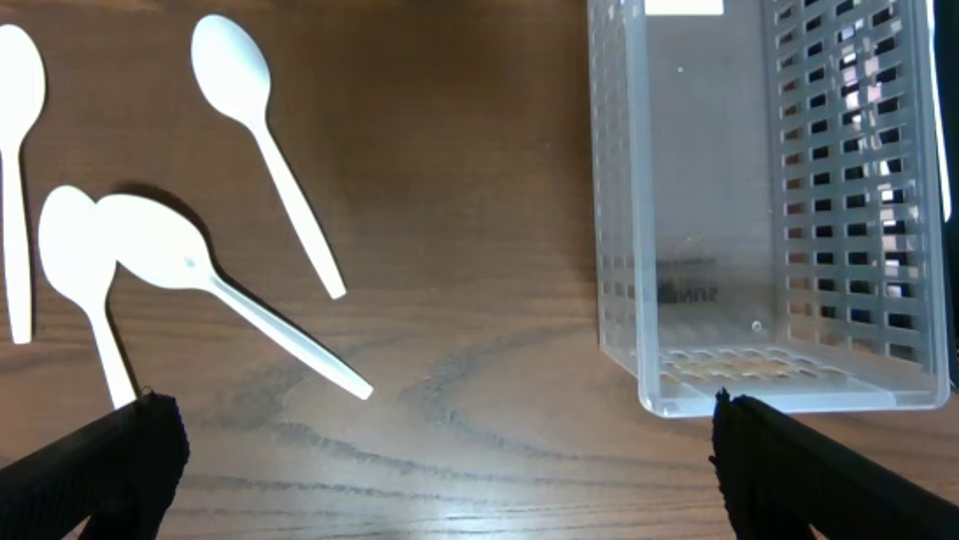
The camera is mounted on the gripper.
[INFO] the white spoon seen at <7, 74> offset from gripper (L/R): left: 23.0 cm
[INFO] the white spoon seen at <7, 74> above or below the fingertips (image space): above
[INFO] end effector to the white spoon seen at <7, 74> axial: 23.2 cm
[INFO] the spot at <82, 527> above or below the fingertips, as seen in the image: below
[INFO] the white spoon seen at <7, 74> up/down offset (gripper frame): up: 1.2 cm
